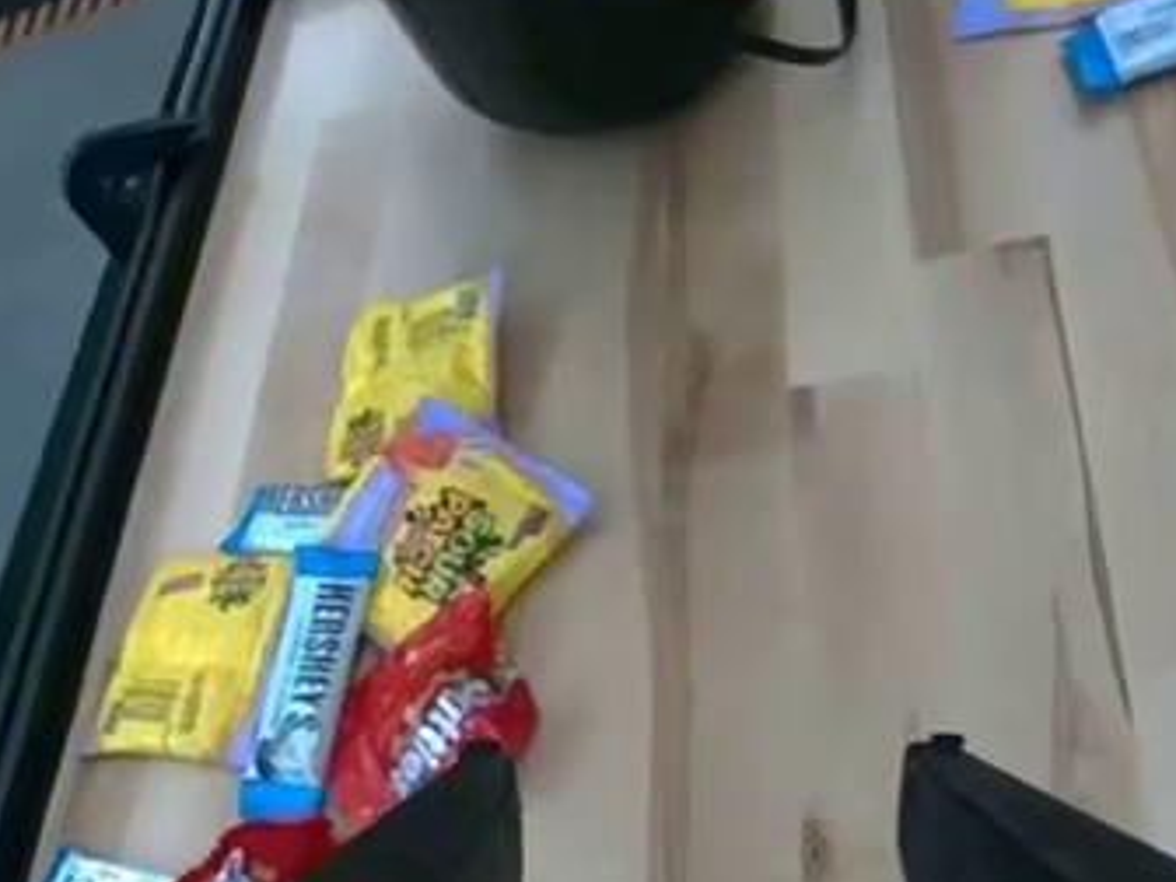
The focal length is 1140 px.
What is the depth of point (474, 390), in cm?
40.9
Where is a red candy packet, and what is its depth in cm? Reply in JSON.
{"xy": [442, 698], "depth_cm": 34.6}
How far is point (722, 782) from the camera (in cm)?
32.3
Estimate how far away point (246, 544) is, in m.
0.41
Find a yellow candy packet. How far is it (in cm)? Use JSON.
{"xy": [456, 505], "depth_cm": 38.4}
